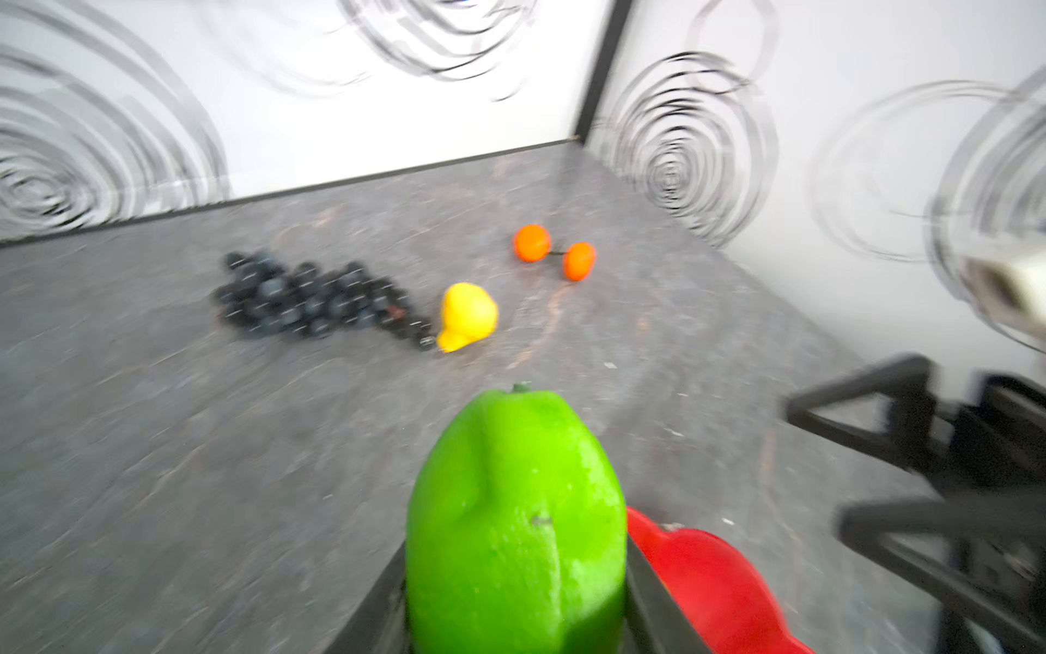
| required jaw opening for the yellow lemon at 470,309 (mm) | 50 |
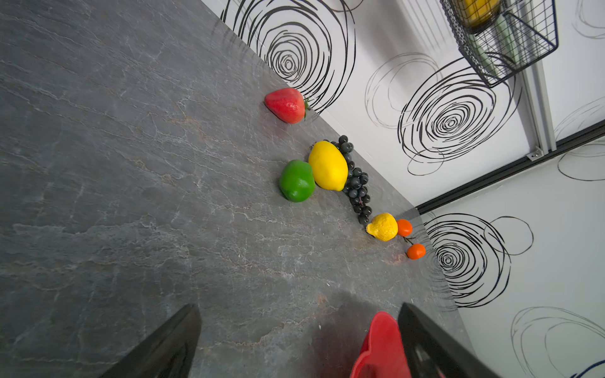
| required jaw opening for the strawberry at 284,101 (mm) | 59 |
